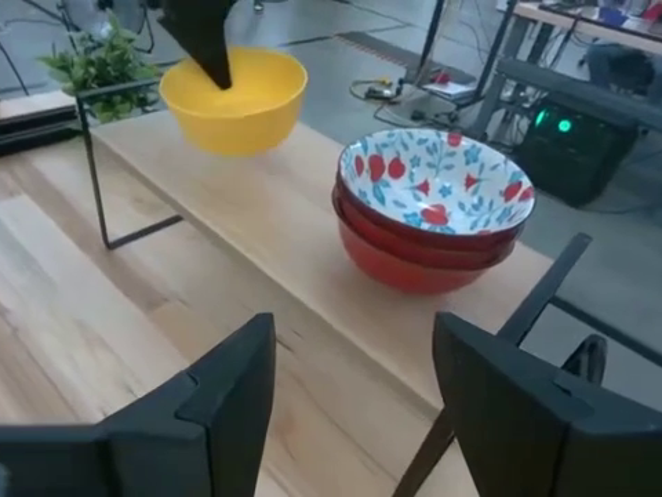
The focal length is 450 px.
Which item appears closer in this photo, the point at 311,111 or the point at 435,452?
the point at 435,452

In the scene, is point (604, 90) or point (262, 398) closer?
point (262, 398)

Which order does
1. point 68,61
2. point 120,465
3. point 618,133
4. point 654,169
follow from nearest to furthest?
point 120,465
point 68,61
point 618,133
point 654,169

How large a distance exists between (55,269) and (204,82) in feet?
0.856

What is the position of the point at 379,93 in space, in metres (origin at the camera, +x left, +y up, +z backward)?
(-0.373, 1.193, -3.460)

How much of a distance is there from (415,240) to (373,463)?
22.2 cm

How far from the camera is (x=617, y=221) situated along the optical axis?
2636 mm

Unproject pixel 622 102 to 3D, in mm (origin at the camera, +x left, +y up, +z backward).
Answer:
(-1614, 807, -2531)

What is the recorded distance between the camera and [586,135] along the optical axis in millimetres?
2534

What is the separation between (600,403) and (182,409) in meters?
0.059

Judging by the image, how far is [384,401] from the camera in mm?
417

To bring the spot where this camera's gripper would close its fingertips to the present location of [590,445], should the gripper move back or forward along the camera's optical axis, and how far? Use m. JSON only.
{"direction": "back", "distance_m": 0.053}

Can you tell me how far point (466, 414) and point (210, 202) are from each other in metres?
0.301

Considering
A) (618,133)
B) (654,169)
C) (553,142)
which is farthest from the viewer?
(654,169)

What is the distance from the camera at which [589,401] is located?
6.5 centimetres

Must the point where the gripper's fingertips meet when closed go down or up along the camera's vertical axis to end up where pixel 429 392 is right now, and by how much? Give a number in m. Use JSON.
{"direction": "down", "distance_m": 0.062}

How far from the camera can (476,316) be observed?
303 millimetres

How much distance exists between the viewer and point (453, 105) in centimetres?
347.6

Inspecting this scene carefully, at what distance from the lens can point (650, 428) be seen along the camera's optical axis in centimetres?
4.9

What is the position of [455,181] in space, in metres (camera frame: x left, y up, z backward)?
(-0.089, 0.048, -0.323)

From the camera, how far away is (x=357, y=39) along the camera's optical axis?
449.9 cm

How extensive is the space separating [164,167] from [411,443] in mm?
322

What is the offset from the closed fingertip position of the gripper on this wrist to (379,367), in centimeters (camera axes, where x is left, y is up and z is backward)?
(-2.3, -5.2, -15.7)

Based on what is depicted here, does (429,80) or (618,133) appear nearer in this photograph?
(618,133)

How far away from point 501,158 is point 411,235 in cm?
10.6

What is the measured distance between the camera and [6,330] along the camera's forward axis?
1.307ft

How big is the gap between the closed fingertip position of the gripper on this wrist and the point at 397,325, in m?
0.184
